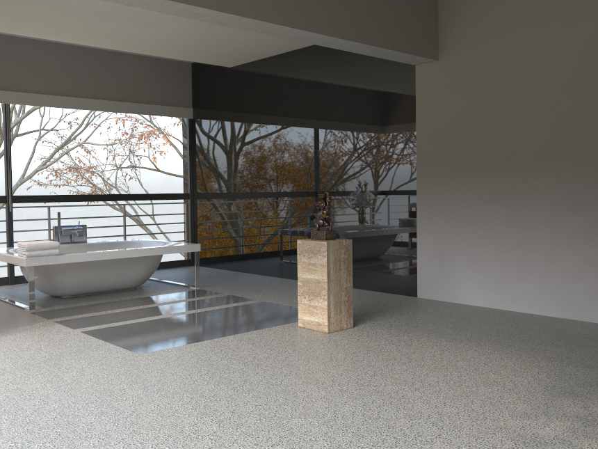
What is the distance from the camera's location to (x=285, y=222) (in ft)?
25.1

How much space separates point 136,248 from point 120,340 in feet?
6.61

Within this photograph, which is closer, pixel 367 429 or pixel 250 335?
pixel 367 429

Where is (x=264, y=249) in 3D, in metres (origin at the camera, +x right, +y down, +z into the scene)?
(-0.45, 0.32, 7.96)

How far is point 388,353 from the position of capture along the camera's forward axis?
162 inches

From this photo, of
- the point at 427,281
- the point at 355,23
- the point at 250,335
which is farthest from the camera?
the point at 427,281

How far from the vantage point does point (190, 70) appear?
8997 millimetres

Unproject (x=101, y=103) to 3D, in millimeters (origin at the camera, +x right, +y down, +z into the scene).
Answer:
(-2610, -1602, 8046)

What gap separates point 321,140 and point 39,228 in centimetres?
454

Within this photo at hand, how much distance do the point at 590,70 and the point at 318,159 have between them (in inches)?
121

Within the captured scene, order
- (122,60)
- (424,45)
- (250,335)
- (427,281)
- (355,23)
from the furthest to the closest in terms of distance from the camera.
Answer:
(122,60), (427,281), (424,45), (355,23), (250,335)

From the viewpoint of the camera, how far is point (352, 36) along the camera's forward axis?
16.7ft

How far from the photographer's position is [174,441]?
2679 mm

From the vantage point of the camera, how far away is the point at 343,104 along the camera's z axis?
270 inches

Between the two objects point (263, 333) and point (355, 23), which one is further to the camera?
point (355, 23)

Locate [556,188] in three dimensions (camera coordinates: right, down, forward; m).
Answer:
(2.13, -0.30, 5.18)

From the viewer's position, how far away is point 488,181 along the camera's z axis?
5.62 m

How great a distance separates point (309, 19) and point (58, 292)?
149 inches

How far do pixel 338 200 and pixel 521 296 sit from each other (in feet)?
7.58

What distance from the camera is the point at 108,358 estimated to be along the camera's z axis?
4039 mm

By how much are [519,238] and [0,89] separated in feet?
19.7

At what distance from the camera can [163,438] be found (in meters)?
2.72

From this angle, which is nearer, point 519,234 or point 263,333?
point 263,333
